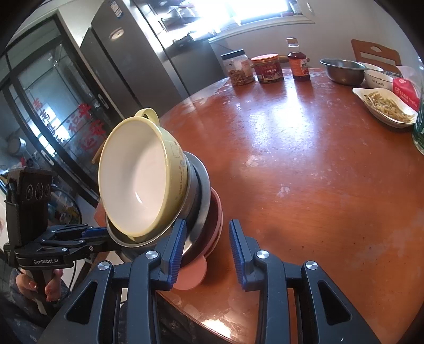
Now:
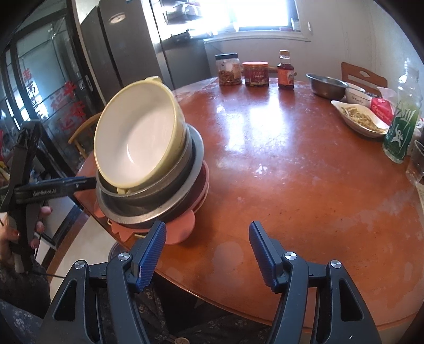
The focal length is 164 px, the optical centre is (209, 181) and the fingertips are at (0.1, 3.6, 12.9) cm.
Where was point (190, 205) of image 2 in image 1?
[202, 249]
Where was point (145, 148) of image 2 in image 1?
[151, 186]
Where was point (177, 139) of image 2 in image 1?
[174, 186]
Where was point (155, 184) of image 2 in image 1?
[162, 233]
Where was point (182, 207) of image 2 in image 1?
[194, 252]
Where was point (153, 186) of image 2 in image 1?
[161, 235]
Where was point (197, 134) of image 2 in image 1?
[201, 165]
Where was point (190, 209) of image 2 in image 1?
[201, 255]
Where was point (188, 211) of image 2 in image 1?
[199, 257]
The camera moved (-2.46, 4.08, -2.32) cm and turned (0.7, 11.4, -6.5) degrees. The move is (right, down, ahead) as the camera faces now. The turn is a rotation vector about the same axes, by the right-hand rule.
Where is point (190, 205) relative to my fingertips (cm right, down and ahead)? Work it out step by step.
In image 1: (202, 249)
Lens distortion: too large to triangulate
Depth ≈ 16.3 cm
Right of the camera = (x − centre x) × depth / focal length = (190 − 209) × 16.3 / 164 = -1.9 cm
Down from the camera = (y − centre y) × depth / focal length = (205 − 181) × 16.3 / 164 = 2.4 cm
Offset = (right, down, depth) − fingertips = (-1.9, 2.4, 16.3) − (0.1, 3.6, 12.9) = (-2.0, -1.2, 3.4) cm
If I closed now, would that point be between the fingertips? no
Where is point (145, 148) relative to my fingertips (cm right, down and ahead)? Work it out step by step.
In image 1: (151, 186)
Lens distortion: small
With the camera's turn undone = (151, 186) rotated by (-0.7, -11.4, 6.5) degrees = (111, 179)
Disparity in x = 111 − 145 = -34 px
Pixels from centre = 111 − 209 = -98 px
Depth = (focal length × move right − pixels from centre × move ahead) / disparity = (164 × (-2.46) − (-98) × (-2.32)) / (-34) = (-403.44 − 227.36) / (-34) = -630.8 / (-34) = 18.6 cm
Right of the camera ≈ -7.6 cm
Down from the camera ≈ -4.0 cm
Offset = (right, down, depth) − fingertips = (-7.6, -4.0, 18.6) − (0.1, 3.6, 12.9) = (-7.7, -7.6, 5.7) cm
If I closed now, would that point be between the fingertips? no
